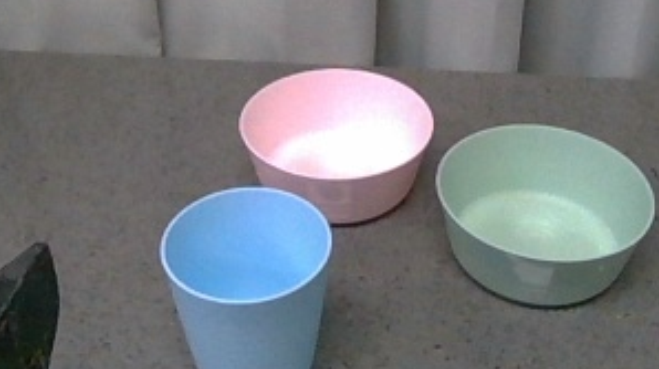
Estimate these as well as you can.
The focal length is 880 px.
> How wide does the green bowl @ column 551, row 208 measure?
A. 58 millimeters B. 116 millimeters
B.
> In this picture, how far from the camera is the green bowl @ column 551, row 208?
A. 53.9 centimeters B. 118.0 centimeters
A.
